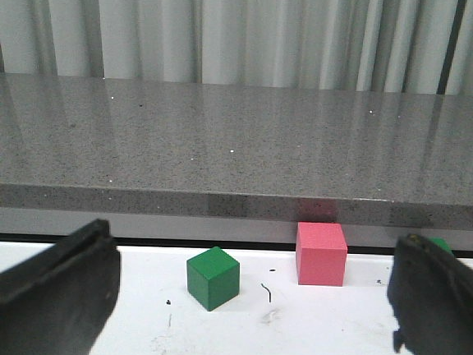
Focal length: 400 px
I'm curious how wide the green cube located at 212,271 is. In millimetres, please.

About 73 millimetres

